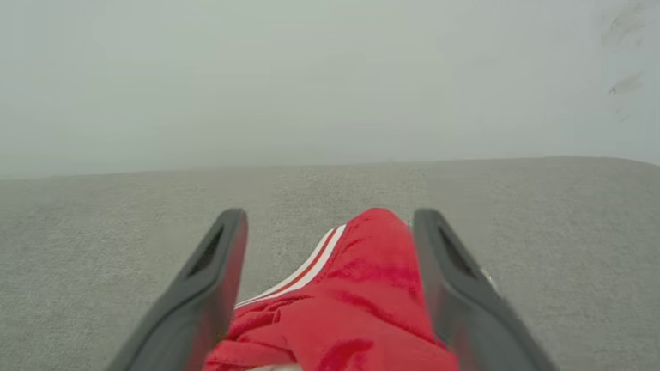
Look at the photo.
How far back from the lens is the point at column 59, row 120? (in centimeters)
69.8

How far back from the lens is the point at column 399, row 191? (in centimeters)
43.1

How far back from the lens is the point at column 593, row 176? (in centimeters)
43.8

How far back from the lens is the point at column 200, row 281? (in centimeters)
8.2

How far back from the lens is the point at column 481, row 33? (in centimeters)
57.7

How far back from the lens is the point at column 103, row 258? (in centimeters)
36.7

